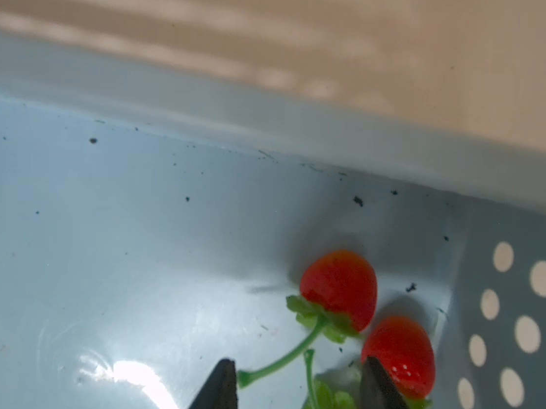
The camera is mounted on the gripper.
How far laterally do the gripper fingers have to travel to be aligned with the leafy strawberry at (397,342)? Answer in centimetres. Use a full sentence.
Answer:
The side-to-side move that centers the gripper on the leafy strawberry at (397,342) is 3.8 centimeters right.
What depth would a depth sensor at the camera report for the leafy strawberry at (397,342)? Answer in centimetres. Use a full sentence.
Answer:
The range from the camera to the leafy strawberry at (397,342) is 11.5 centimeters.
